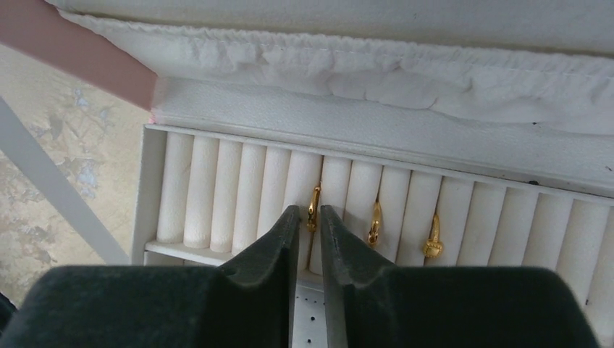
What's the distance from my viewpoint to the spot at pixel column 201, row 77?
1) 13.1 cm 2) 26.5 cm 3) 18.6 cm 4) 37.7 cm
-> 1
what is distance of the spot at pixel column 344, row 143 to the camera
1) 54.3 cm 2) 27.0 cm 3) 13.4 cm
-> 3
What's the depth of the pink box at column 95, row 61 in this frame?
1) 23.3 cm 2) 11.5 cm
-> 2
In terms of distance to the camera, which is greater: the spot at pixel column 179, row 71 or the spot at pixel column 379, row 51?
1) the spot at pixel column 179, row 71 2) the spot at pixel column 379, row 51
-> 1
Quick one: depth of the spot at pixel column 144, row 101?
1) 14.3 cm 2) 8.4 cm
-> 1
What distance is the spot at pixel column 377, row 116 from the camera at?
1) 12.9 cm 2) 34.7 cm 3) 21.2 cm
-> 1
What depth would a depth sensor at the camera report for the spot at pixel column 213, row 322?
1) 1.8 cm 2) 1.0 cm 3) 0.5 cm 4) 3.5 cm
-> 4
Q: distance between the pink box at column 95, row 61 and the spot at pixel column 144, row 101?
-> 2.9 cm
